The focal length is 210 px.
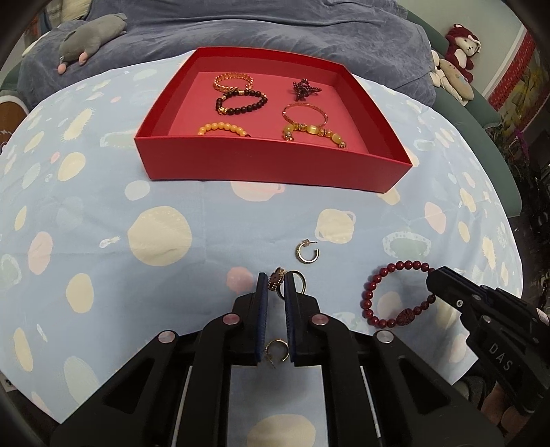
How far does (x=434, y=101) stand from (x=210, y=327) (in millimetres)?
1405

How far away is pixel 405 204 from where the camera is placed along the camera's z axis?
210 mm

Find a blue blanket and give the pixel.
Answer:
[275, 24]

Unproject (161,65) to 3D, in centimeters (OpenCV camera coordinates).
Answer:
(-21.9, -30.3, 27.6)

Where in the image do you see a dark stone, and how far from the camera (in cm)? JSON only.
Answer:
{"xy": [276, 279], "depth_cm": 14.0}

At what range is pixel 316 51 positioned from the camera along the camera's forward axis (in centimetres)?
63.4

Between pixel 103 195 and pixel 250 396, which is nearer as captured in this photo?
pixel 250 396

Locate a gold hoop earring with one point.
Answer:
[307, 251]

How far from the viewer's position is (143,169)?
167mm

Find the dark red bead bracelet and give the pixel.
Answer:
(395, 292)

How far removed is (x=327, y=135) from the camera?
229 millimetres

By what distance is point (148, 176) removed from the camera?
0.157 m

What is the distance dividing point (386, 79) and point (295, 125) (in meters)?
0.914

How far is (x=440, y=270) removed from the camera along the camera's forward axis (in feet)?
0.404

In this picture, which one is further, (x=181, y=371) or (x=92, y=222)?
(x=92, y=222)

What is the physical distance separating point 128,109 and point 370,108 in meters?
0.322

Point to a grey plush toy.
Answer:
(89, 37)

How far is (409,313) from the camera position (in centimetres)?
14.4

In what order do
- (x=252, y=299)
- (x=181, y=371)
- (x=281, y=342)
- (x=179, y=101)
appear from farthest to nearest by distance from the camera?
(x=179, y=101)
(x=281, y=342)
(x=252, y=299)
(x=181, y=371)

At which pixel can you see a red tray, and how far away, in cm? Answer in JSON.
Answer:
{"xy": [268, 169], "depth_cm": 16.7}

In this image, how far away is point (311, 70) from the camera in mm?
283

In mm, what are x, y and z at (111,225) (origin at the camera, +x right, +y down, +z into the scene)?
(-137, 1, 138)

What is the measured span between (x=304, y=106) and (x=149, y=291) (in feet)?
0.913
